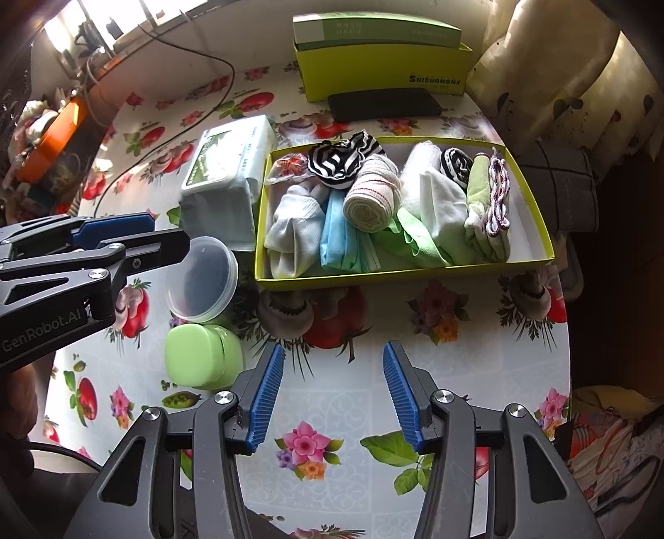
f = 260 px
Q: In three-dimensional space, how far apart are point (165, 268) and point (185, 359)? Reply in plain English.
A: approx 15.3 centimeters
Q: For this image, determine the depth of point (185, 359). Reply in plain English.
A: It's roughly 16.1 centimeters from the lens.
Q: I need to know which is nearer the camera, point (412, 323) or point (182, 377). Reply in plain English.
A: Point (182, 377) is closest.
